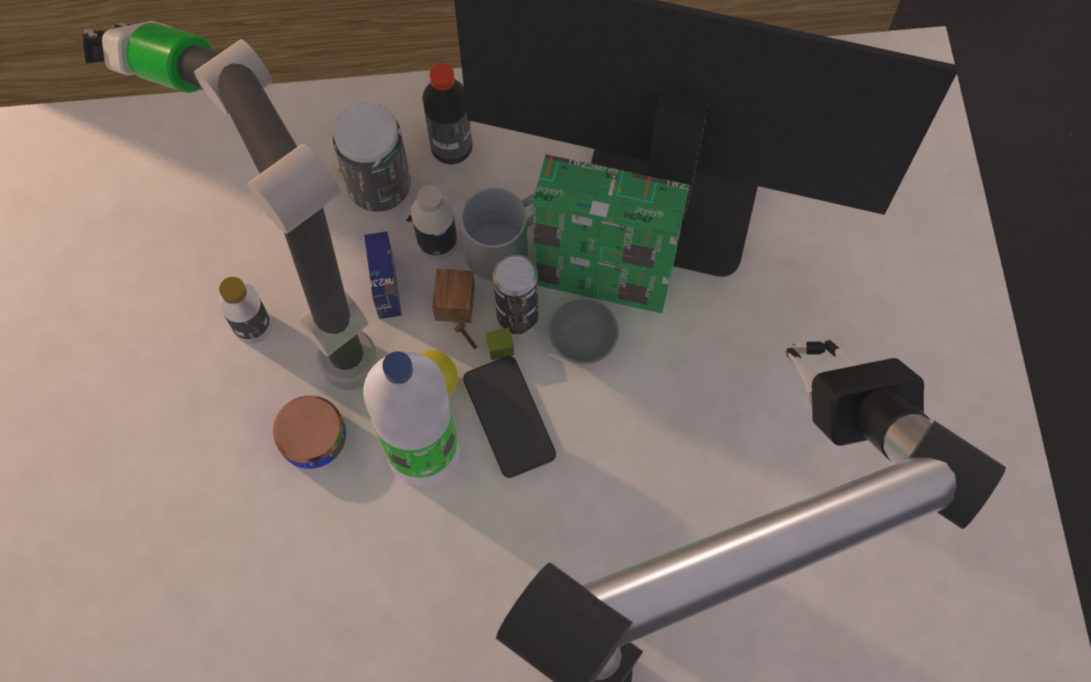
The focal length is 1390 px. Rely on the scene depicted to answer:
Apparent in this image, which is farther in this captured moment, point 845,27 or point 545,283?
point 845,27

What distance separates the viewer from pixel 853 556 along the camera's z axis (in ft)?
5.41

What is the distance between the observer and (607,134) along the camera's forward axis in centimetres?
167.6

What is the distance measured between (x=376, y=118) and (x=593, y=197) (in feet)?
1.04

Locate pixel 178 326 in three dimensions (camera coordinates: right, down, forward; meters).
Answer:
(-0.464, -0.018, 1.756)

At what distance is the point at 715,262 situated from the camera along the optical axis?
1.77 meters

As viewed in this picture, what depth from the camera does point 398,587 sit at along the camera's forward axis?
5.372ft

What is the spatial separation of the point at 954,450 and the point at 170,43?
91.3 centimetres

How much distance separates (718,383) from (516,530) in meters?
0.31

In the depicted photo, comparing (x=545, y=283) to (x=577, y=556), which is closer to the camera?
(x=577, y=556)

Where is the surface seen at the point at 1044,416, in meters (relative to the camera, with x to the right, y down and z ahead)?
(0.848, 0.128, 2.358)

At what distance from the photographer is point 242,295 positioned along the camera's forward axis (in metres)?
1.64

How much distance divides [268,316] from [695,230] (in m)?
0.55

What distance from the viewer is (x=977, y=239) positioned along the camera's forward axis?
5.888 ft

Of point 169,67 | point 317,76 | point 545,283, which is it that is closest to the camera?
point 169,67

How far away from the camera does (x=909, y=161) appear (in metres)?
1.56

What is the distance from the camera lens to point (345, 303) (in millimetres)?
1529
